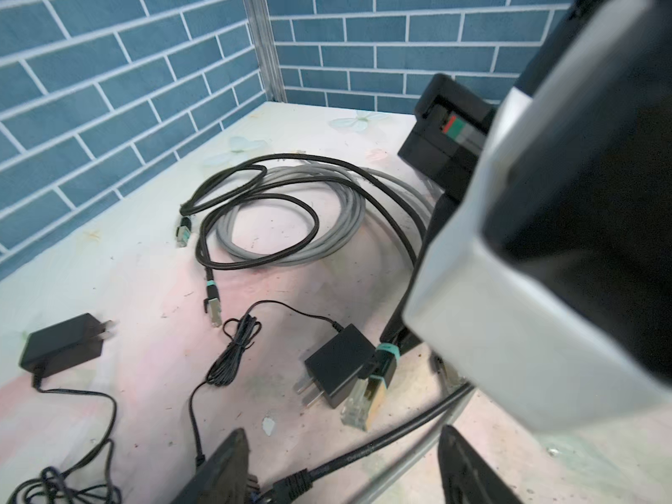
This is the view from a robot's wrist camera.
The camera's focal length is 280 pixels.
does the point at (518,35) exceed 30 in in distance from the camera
No
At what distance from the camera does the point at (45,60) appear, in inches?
15.0
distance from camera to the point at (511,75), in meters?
0.498
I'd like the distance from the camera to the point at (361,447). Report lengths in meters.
0.178
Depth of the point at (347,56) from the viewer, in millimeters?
608
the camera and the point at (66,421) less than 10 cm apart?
No
